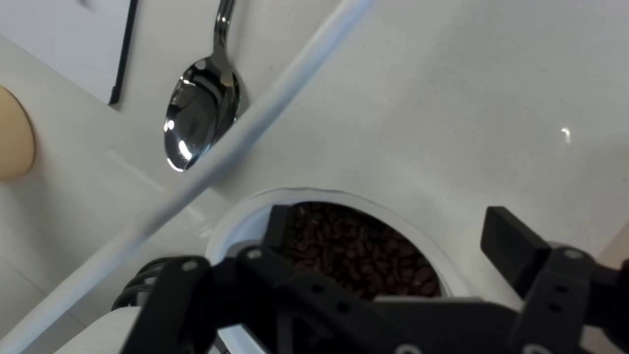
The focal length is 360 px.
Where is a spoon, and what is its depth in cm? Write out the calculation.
Location: (201, 108)
Endpoints: (183, 73), (241, 105)
Apparent size = √((241 - 183)² + (105 - 73)²) = 66 px
Real size ≈ 4.1 cm
Distance from the camera = focal length · real size / apparent size = 360 · 4.1 / 66 = 22.4 cm
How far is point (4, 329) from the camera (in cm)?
45.5
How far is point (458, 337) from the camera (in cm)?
8.4
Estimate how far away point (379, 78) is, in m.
0.197
